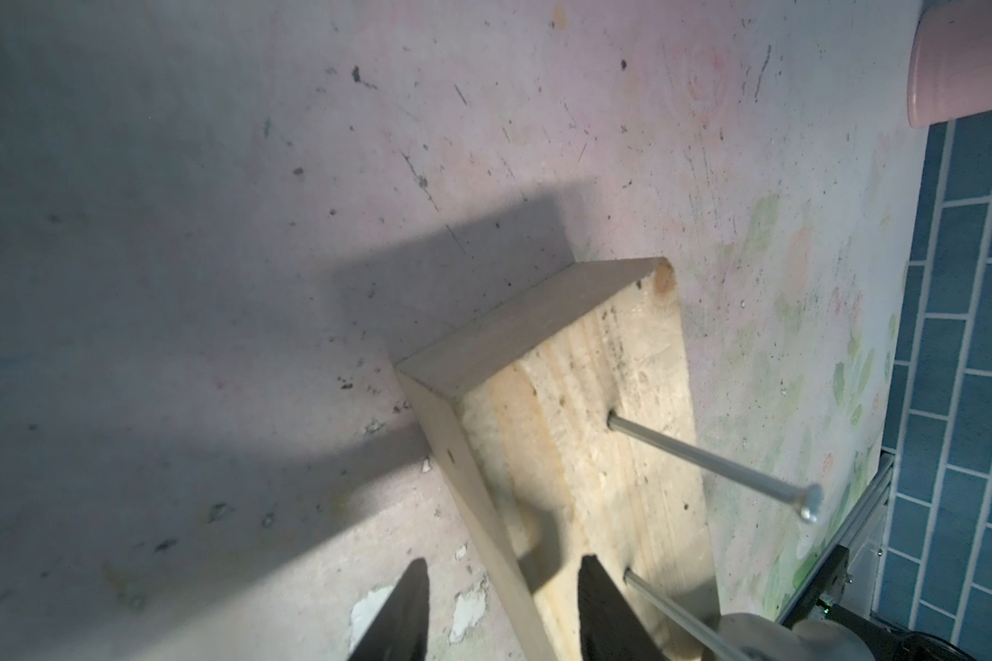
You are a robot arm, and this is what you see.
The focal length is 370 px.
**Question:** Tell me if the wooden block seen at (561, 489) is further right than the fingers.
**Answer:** Yep

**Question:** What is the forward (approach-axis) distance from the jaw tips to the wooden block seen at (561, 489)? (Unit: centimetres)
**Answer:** Approx. 0.9 cm

